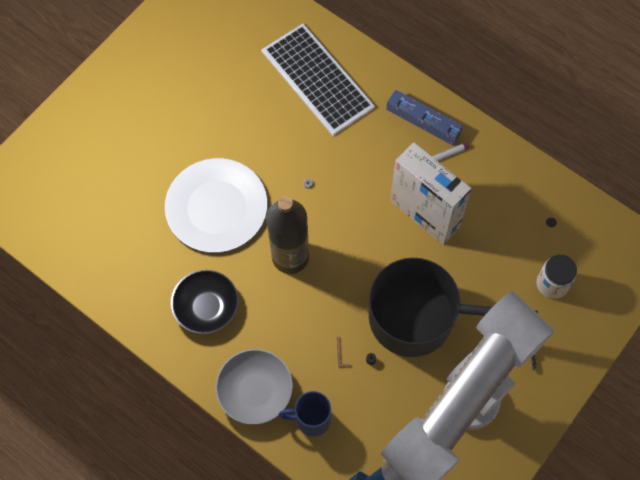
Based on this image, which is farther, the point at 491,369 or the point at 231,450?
the point at 231,450

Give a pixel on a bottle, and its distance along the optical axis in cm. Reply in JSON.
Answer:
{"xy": [288, 235], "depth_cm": 226.0}

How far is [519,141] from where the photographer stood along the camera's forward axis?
2.60 meters

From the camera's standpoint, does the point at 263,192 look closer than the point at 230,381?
No

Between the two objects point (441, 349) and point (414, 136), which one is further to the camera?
point (414, 136)

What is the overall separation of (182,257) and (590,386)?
3.199 feet

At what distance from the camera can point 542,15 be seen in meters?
3.73

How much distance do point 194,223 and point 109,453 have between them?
3.268 ft

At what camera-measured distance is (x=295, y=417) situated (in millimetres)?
2323

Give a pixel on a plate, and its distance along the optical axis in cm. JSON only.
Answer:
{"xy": [216, 205], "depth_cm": 254.0}

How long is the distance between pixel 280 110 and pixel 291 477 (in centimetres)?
89.9

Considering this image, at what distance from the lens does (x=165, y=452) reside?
3.18 m

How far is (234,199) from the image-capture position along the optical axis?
254.5cm

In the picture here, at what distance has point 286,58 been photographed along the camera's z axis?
2674 mm

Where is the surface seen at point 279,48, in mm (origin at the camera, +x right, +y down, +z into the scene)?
(-102, -483, 2688)

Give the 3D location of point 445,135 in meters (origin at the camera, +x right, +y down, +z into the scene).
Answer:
(0.303, -0.252, 2.573)

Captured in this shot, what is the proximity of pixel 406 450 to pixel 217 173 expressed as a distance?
0.97 m

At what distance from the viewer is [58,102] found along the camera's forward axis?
2.65m

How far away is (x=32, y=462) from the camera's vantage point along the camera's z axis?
3168 millimetres
